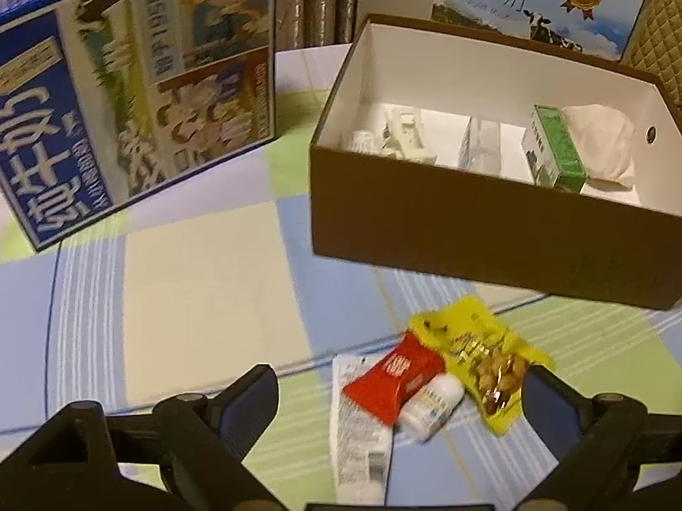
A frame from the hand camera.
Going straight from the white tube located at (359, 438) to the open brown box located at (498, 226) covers 0.18 meters.
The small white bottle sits 0.32 meters from the camera.
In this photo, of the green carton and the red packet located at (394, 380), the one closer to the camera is the red packet.
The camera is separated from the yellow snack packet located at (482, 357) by 0.35 meters.
